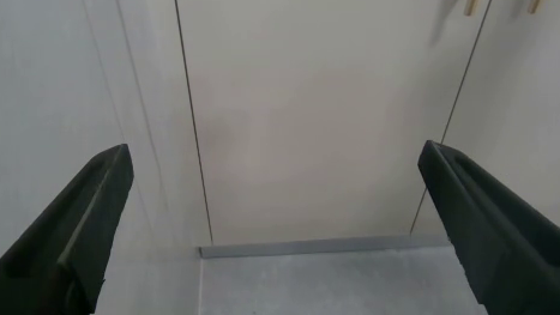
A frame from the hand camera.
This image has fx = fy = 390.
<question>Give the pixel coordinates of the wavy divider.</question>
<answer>There isn't a wavy divider in this view.</answer>
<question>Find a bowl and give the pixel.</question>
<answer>I can't see the bowl here.</answer>
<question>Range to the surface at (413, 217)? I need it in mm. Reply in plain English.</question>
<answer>The camera is 788 millimetres from the surface at (413, 217).</answer>
